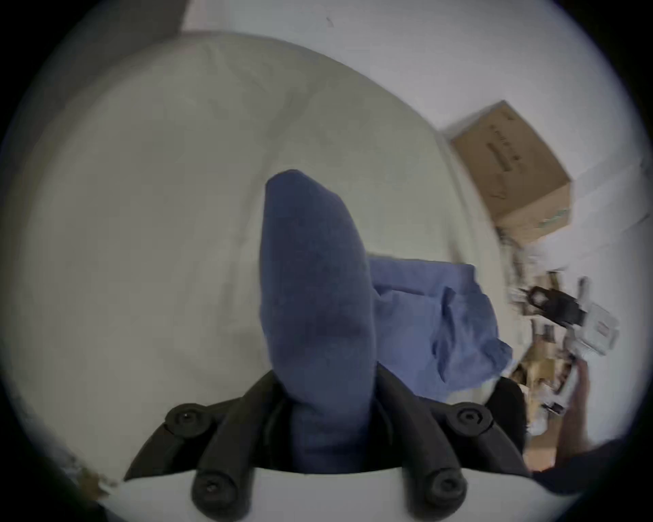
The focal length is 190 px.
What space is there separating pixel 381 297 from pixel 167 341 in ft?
0.63

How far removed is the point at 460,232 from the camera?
1.175 ft

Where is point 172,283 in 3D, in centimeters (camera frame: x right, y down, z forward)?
(-11.7, 1.6, 11.6)

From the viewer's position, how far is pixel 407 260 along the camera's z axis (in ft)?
0.75

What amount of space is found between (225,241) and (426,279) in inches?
9.14

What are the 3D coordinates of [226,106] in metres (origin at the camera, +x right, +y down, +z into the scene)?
(-0.141, -0.218, 0.188)

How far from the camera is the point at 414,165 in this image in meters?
0.36

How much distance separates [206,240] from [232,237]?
0.02 meters

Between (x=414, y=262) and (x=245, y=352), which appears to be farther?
(x=414, y=262)

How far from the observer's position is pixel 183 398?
92 mm

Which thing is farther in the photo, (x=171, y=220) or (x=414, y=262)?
(x=414, y=262)

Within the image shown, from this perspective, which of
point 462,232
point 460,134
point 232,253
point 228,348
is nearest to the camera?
point 228,348

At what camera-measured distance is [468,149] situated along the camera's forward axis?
0.77 metres

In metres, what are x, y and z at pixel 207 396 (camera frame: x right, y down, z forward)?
(-0.088, 0.100, 0.102)

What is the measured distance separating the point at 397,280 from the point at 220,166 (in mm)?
225

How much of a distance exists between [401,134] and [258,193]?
17.53 inches

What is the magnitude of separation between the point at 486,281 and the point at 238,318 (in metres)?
0.51

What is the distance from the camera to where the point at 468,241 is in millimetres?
371

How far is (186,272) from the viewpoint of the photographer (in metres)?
0.12

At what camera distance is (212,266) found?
0.440 feet

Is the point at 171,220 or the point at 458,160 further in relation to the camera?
the point at 458,160

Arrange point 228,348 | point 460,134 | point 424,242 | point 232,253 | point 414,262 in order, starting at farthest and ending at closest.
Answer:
1. point 460,134
2. point 424,242
3. point 414,262
4. point 232,253
5. point 228,348

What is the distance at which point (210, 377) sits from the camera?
4.25 inches
